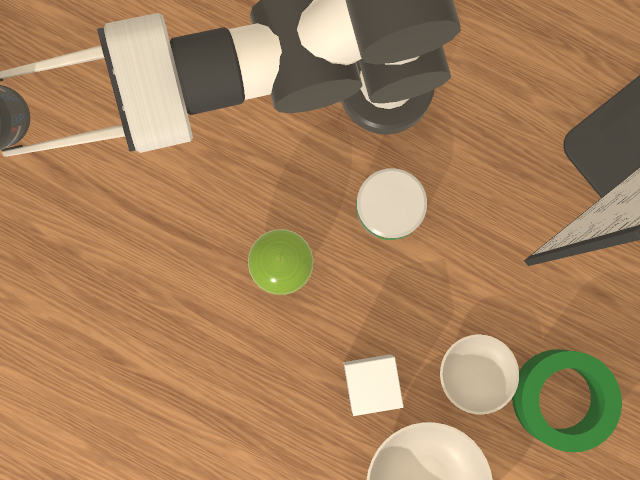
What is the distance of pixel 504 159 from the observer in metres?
0.982

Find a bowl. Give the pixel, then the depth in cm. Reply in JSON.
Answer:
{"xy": [479, 374], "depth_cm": 95.3}

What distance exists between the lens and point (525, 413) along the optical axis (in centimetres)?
90.5

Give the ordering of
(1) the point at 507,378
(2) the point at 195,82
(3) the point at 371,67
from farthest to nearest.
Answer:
(1) the point at 507,378
(3) the point at 371,67
(2) the point at 195,82

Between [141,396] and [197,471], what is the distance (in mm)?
113

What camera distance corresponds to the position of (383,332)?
962 millimetres

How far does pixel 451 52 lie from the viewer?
39.17 inches

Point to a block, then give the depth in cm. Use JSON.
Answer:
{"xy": [373, 384], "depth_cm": 89.8}

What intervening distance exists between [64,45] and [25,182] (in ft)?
0.595

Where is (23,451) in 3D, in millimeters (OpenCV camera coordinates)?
(-359, 256, 949)

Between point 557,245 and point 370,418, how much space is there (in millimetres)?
318

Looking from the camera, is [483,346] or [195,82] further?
[483,346]

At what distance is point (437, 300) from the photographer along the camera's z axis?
38.00 inches

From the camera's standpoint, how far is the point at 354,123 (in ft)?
3.236

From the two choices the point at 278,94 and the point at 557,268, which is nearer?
the point at 278,94

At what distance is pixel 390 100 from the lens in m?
0.851

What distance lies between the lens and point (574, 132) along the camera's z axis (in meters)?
0.975

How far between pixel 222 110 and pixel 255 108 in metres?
0.042

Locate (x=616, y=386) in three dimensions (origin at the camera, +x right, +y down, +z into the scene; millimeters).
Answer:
(343, 170, 908)
